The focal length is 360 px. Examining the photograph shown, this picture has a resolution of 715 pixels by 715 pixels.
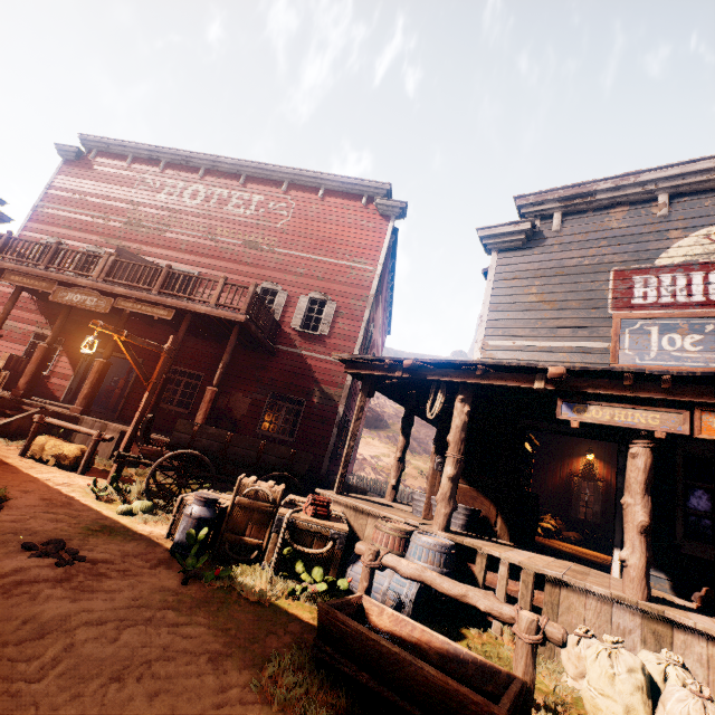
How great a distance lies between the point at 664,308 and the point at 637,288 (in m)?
0.62

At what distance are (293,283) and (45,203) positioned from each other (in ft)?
40.7

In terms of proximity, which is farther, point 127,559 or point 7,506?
point 7,506

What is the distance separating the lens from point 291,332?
44.5 ft

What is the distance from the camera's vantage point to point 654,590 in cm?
530

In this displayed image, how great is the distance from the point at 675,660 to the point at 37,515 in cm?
755

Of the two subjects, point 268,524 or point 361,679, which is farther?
point 268,524

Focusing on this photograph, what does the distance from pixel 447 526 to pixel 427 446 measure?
134 ft

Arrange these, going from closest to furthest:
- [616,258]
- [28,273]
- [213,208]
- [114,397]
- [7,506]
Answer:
[7,506]
[616,258]
[28,273]
[213,208]
[114,397]

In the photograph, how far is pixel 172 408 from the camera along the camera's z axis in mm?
12914

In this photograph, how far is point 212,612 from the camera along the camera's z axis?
343 centimetres

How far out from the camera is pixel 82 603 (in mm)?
3020

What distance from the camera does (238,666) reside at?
109 inches

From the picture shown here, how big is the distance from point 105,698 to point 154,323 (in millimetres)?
13981

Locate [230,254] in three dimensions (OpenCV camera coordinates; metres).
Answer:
(-5.25, -4.28, 14.80)

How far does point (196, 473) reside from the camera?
7141 millimetres

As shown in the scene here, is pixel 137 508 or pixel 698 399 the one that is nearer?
pixel 698 399

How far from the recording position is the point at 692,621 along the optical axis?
3.82 meters

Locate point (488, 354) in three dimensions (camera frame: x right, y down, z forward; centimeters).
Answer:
(301, -6, 821)

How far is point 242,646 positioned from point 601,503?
13.4 metres

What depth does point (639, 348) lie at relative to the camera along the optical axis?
498 centimetres

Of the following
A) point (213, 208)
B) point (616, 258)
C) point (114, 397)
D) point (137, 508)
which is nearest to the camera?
point (137, 508)

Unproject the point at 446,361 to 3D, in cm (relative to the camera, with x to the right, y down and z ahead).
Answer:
(154, 7, 620)
